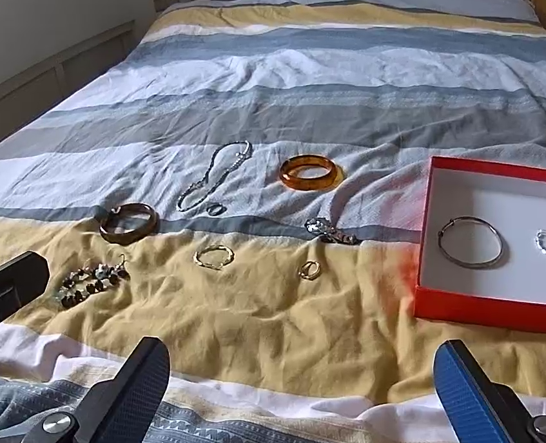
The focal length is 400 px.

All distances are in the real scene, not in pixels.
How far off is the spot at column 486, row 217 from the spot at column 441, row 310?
156 mm
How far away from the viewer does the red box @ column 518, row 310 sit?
266 mm
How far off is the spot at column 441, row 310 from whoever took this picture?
299 mm
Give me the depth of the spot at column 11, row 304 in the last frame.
125 mm
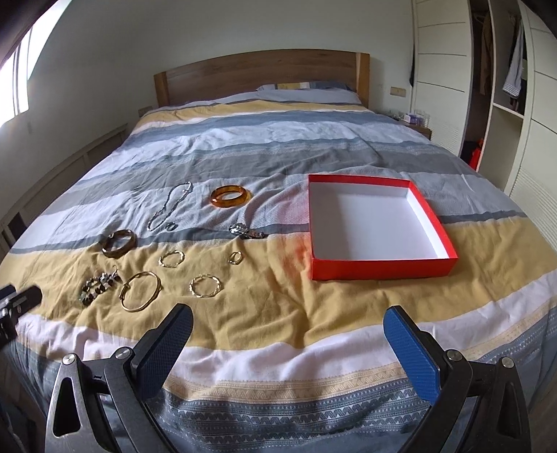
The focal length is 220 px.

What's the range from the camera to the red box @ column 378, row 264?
242 mm
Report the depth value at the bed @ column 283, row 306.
241 mm
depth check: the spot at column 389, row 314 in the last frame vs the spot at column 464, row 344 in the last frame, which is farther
the spot at column 464, row 344 in the last frame
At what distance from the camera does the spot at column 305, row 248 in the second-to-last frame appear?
395 mm
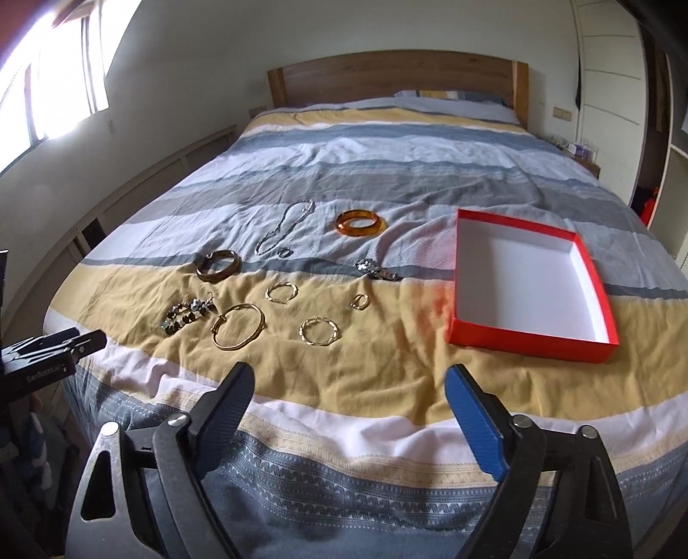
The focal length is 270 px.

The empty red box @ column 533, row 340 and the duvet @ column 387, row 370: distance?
146 mm
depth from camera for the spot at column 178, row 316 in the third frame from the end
333 mm
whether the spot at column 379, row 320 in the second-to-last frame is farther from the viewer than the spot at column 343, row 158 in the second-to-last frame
no
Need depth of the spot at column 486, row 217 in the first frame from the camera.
392 mm
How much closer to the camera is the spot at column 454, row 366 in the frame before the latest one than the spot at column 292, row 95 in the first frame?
707 mm
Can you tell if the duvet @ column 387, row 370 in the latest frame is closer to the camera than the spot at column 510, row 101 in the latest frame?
yes
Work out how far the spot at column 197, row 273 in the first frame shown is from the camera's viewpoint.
382 mm
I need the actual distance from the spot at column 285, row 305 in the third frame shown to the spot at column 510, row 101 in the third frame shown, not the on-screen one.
1985 mm
